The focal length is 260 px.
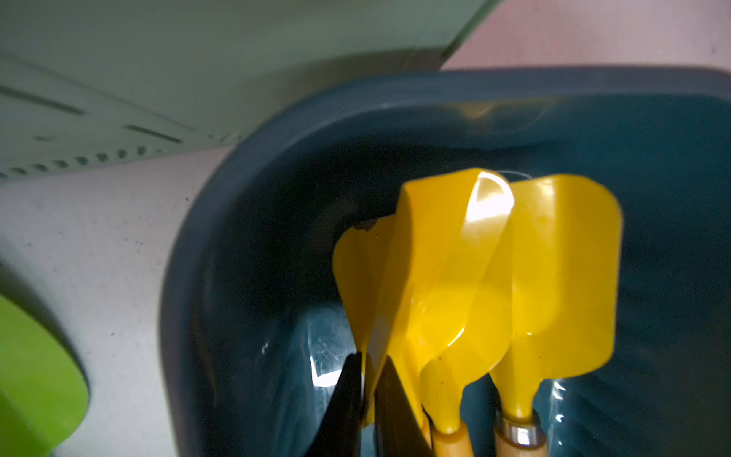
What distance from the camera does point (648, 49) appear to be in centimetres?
12.3

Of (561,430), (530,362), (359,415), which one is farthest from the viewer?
(561,430)

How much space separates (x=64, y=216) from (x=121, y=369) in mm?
64

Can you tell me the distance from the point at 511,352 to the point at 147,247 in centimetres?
15.6

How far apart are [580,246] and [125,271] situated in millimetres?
177

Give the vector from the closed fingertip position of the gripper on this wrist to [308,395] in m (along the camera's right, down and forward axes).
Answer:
(-0.027, 0.024, 0.024)

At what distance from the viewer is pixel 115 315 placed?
10.8 centimetres

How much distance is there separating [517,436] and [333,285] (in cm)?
10.4

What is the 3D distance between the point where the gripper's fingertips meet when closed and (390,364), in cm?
2.0

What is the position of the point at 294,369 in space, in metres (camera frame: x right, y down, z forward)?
(-0.032, 0.060, 0.113)

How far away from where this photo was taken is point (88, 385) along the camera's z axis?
0.110m

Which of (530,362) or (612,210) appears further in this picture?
(530,362)

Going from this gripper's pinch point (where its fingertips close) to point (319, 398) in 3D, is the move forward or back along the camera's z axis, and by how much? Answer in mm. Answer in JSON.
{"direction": "forward", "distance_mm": 26}

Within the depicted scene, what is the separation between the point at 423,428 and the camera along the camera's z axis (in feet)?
0.333

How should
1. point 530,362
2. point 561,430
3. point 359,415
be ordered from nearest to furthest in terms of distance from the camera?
point 359,415
point 530,362
point 561,430

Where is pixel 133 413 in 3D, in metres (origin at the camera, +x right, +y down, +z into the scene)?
(-0.105, 0.079, 0.114)

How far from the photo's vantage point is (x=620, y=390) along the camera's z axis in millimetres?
118

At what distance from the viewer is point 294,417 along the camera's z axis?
0.368ft

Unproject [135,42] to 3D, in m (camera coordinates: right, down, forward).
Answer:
(-0.032, -0.023, 0.035)

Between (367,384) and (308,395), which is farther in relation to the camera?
(308,395)

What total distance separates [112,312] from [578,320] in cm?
18.7

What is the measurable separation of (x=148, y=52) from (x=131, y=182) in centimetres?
8.9

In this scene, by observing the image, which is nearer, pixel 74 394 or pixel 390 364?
pixel 390 364

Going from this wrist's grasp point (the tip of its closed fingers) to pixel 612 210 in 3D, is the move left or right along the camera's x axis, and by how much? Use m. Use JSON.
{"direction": "right", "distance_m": 0.081}

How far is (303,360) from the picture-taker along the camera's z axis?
11.7 centimetres

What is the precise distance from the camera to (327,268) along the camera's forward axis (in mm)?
114

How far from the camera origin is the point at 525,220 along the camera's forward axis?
3.58 inches
